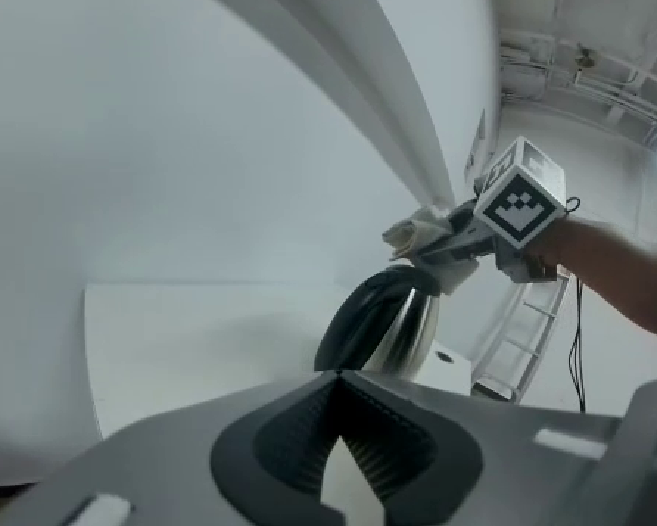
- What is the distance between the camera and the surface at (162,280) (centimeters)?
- Approx. 40.8 cm.
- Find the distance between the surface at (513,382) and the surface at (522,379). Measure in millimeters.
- Approx. 114 mm.
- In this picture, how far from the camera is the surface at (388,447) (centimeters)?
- Approx. 6.8 cm.
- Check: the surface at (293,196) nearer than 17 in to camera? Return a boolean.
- False
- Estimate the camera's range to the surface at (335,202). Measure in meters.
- Approx. 0.710 m.
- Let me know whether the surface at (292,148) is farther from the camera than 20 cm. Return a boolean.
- True
